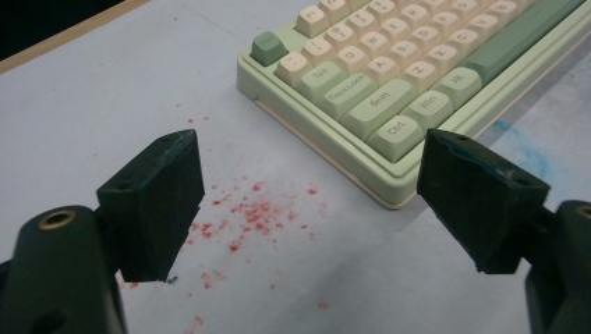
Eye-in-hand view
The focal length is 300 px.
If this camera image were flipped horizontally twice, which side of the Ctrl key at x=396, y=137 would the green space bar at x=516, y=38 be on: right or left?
right
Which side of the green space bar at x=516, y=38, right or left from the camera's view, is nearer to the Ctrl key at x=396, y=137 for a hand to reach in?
left
